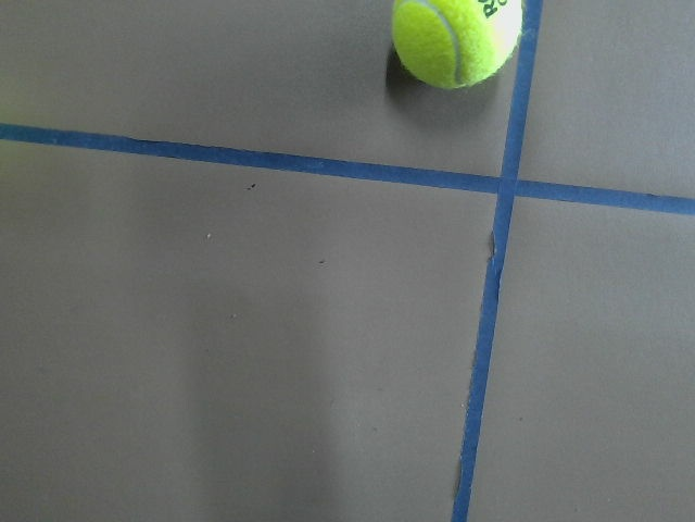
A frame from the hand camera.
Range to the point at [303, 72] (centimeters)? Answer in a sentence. From the viewpoint of this photo, the point at [303, 72] is 31 centimeters away.
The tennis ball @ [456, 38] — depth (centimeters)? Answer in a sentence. The tennis ball @ [456, 38] is at a depth of 25 centimeters.
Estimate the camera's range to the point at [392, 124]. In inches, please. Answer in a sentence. The point at [392, 124] has a depth from the camera of 12 inches.
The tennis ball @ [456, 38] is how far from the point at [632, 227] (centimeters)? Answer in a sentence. The tennis ball @ [456, 38] lies at a distance from the point at [632, 227] of about 17 centimeters.
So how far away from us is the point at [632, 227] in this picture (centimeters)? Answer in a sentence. The point at [632, 227] has a depth from the camera of 31 centimeters.
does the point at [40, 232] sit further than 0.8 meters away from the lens Nope.
